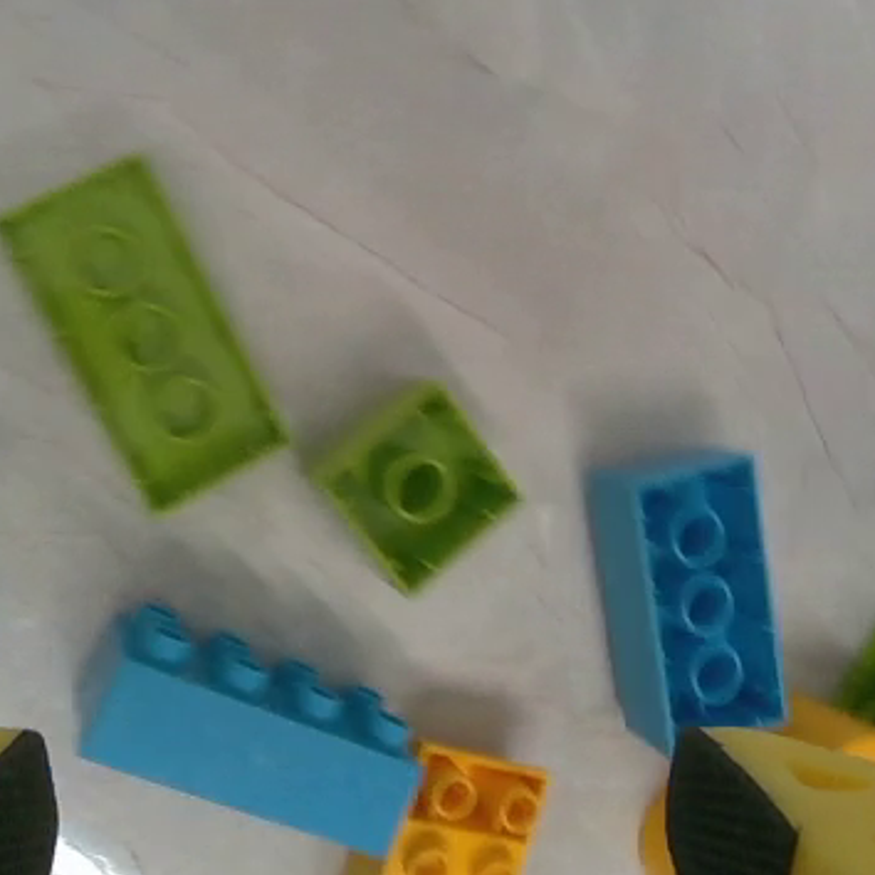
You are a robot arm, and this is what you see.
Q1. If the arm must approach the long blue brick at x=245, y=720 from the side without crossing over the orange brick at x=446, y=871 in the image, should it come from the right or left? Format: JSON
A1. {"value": "left"}

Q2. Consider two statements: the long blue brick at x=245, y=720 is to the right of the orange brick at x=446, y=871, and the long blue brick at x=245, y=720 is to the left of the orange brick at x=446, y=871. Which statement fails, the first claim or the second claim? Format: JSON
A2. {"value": "the first claim"}

